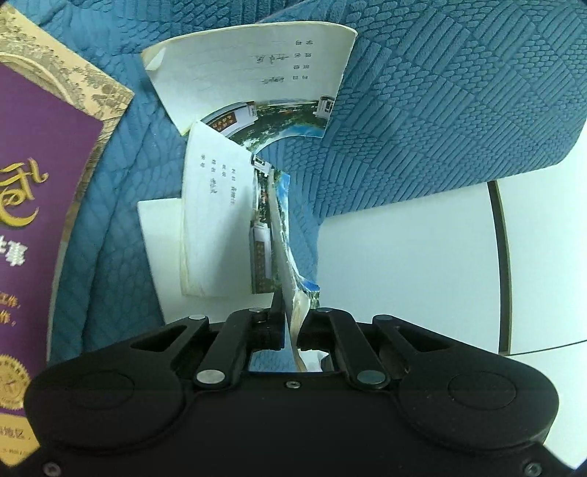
How far away from the viewer does the blue quilted mat at <421, 110> sit? Round it. Depth: 28 cm.
So how far is the blue quilted mat at <421, 110> from the white sheet at <160, 250>? Round it. About 32 cm apart.
Next, the distance between point <251, 278> and point <502, 136>. Round it. About 41 cm, straight-line.
How far is point <62, 269> located from point <450, 48>? Round it. Close to 39 cm.
What's the distance from my viewpoint to the white sheet at <160, 250>? Round it. I'd say 22 cm.
What's the as-the-crow-flies distance from point <237, 206> to point <340, 245>? Round it. That's roughly 31 cm.
Distance of point <157, 248> from camera < 40 cm? yep
Say which is nearer to the lens: point <450, 48> or point <502, 136>. Point <450, 48>, I think.
